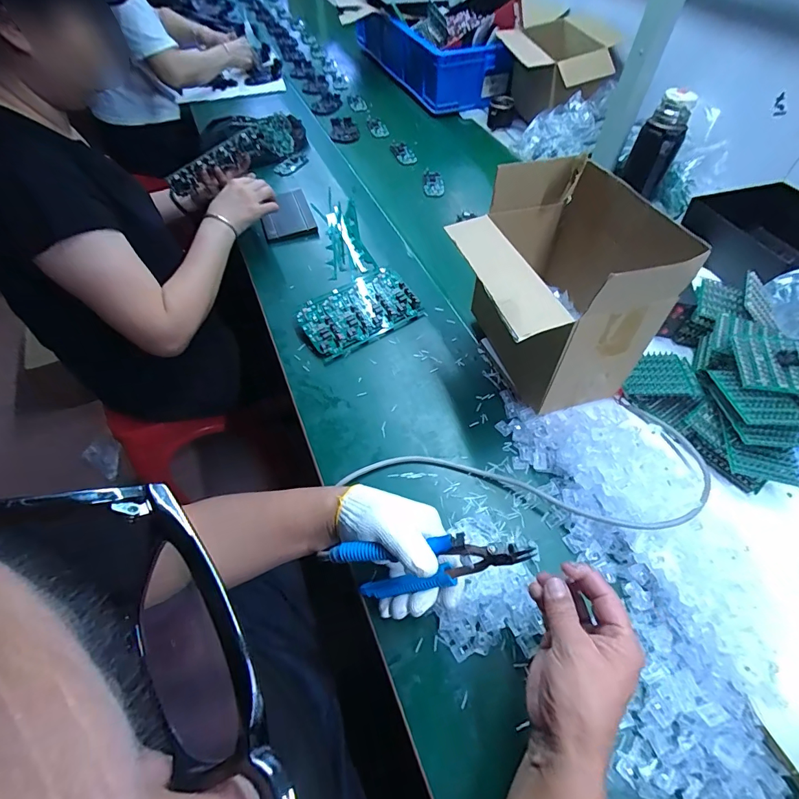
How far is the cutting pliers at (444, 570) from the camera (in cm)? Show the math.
Edge pixels: (337, 563), (535, 549)
Physical span parallel to the image plane ≈ 19.0 cm
Apparent span = √((535 − 337)² + (563 − 549)²) = 198 px
Focal length ≈ 430 px
Distance from the camera = focal length × physical span ÷ apparent span = 430 × 19.0 ÷ 198 = 41.3 cm
